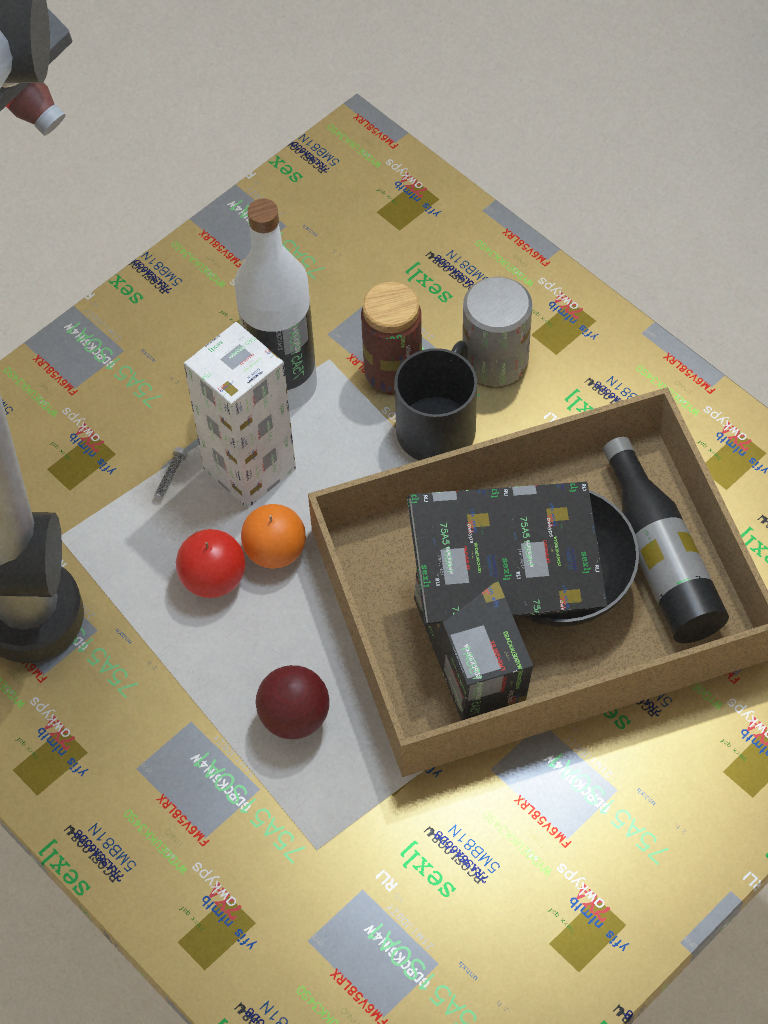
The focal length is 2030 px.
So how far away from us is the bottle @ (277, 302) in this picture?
6.8 ft.

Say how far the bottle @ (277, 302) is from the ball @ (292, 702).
1.3 ft.

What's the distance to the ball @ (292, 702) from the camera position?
6.5 ft.

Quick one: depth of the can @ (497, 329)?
7.1 ft.

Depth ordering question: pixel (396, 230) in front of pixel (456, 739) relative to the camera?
No.

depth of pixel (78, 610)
6.8 ft.

